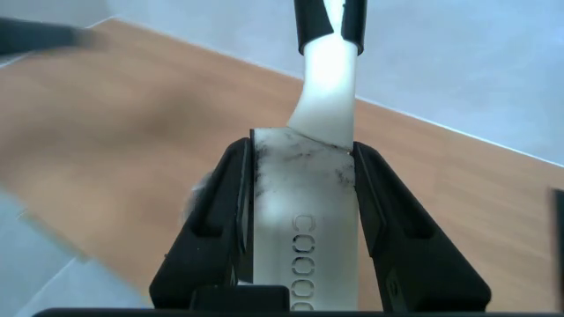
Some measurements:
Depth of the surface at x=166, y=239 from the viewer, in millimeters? 452 mm.
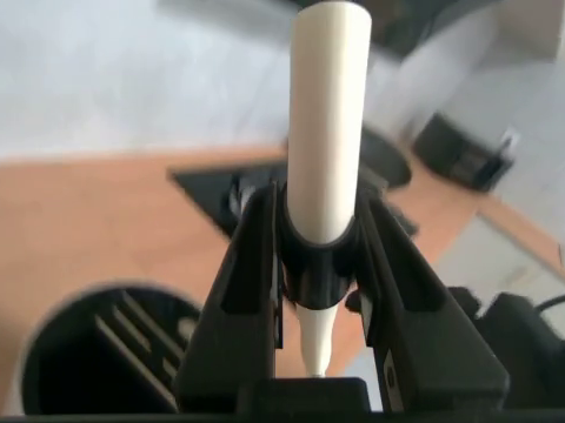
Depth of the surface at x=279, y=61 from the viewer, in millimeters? 865 mm.
